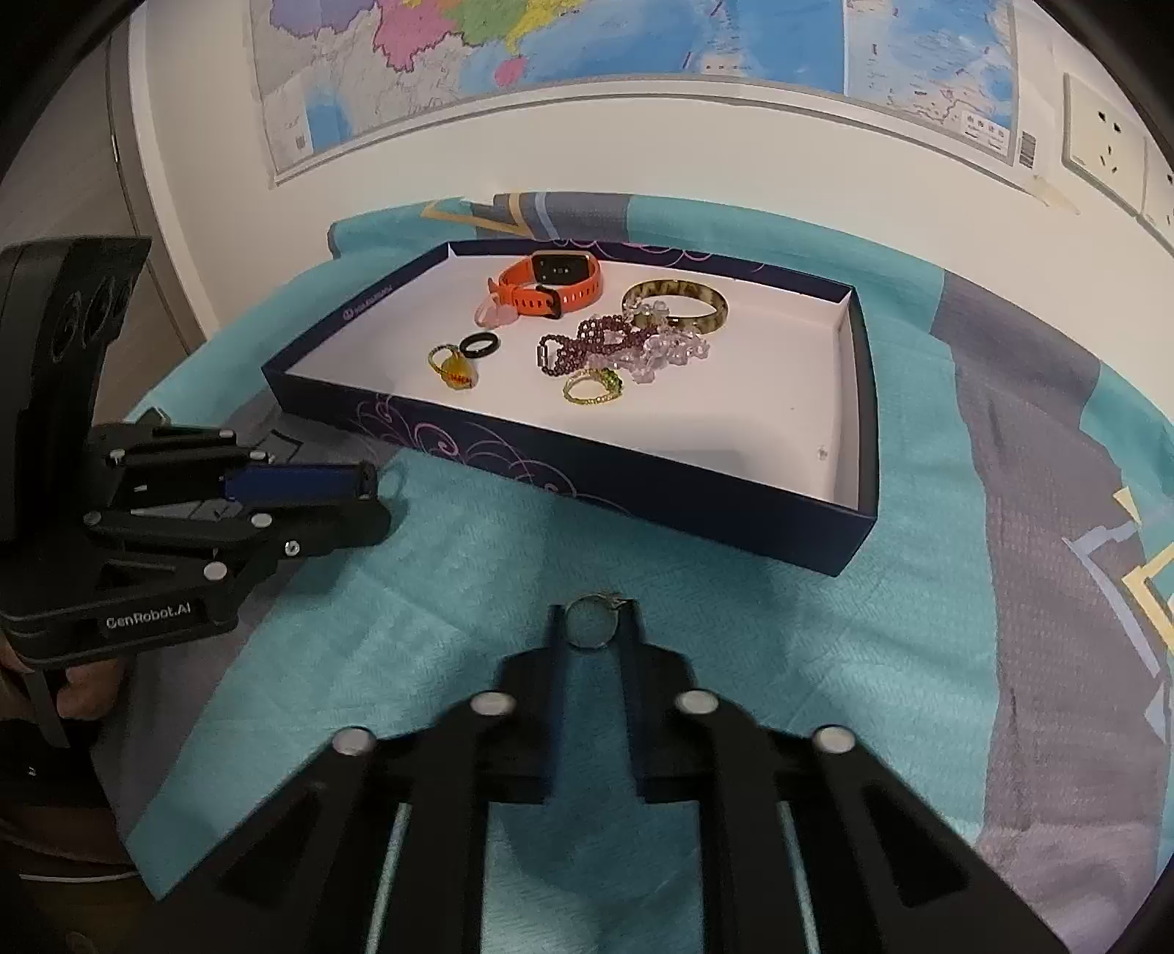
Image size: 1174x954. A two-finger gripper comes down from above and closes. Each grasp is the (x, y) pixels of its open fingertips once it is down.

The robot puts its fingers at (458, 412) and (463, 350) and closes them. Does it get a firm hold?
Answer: Yes

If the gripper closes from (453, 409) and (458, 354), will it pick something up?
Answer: Yes

